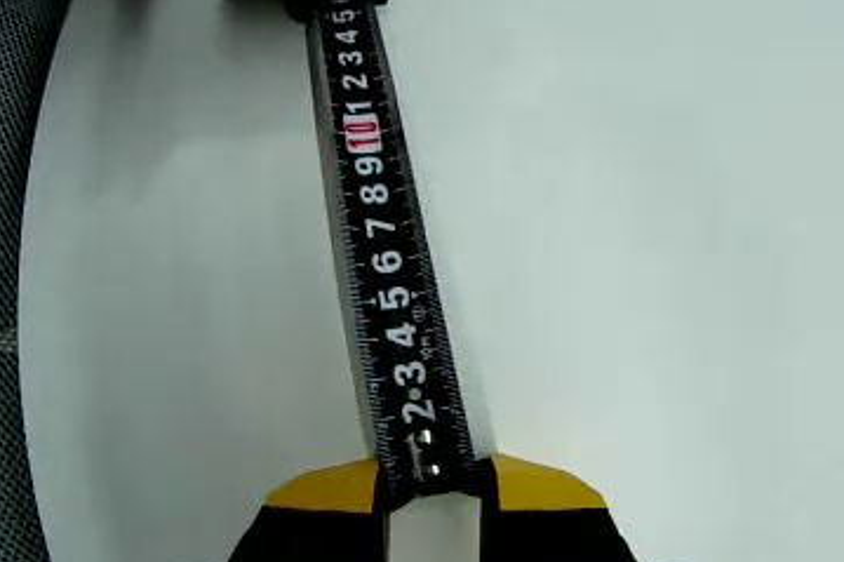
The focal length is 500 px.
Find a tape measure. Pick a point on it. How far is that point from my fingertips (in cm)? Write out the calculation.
Where the fingertips would meet: at (448, 439), depth: about 12.5 cm
Tape measure: at (400, 344), depth: about 11.4 cm
Forward = object depth - fingertip depth = 11.4 - 12.5 = -1.1 cm
Right of the fingertips: about -1.2 cm
Down from the fingertips: about -3.1 cm
Straight-line distance = sqrt(forward^2 + right^2 + down^2) = sqrt((-1.1)^2 + (-1.2)^2 + (-3.1)^2) = 3.5 cm
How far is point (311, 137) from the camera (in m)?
0.158
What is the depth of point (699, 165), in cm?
15.3
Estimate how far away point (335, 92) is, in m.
0.140
